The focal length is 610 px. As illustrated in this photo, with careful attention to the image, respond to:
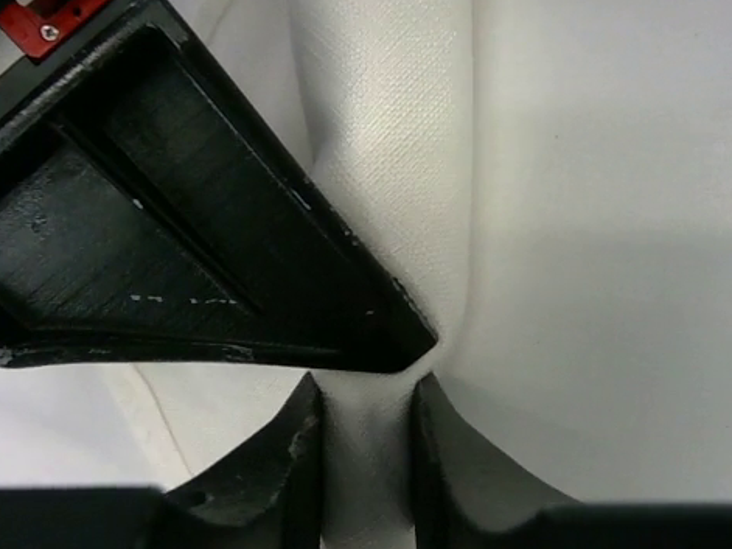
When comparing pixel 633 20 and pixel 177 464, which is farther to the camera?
pixel 177 464

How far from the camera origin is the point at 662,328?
0.118 m

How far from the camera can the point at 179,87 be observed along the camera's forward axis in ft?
0.313

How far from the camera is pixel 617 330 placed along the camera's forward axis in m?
0.123

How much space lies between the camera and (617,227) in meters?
0.122

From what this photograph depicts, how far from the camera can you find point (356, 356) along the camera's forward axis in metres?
0.122

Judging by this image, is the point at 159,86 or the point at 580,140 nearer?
the point at 159,86

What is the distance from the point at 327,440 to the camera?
0.458 feet

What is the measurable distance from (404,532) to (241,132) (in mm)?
103

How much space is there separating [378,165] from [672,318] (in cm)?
6.6

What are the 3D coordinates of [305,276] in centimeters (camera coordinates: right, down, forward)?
(-1.1, 0.0, 11.4)

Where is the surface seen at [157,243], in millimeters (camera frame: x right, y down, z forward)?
(-35, -5, 104)

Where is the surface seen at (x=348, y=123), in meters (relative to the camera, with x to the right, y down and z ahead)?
(-0.004, -0.031, 0.129)

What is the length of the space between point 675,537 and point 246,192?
3.46 inches

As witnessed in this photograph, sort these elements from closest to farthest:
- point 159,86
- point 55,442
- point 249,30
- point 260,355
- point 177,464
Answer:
point 159,86 < point 260,355 < point 249,30 < point 177,464 < point 55,442

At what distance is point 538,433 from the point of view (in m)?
0.133

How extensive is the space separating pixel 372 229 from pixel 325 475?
5.5cm

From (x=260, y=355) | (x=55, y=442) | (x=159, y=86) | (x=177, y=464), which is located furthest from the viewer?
(x=55, y=442)

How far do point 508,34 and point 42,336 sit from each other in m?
0.112

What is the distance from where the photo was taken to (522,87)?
0.133 m

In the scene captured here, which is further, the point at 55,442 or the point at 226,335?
the point at 55,442

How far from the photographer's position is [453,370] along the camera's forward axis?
0.145 meters

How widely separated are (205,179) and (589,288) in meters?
0.079
